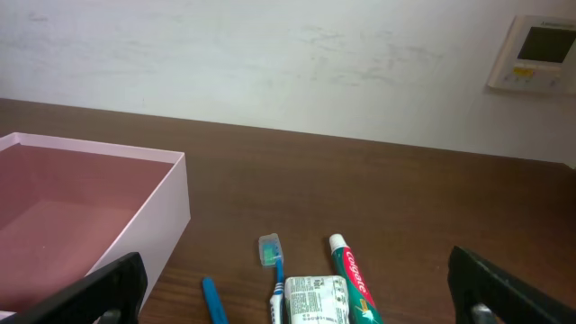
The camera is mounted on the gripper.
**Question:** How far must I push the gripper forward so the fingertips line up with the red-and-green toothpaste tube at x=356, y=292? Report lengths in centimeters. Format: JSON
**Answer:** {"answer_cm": 12.1}

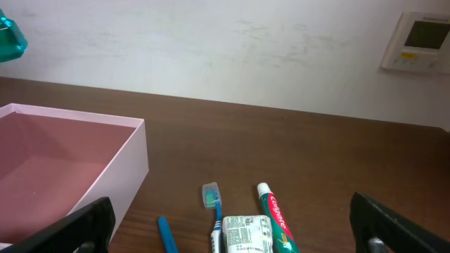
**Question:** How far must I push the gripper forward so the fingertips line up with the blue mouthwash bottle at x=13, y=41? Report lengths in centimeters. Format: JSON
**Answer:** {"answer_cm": 17.8}

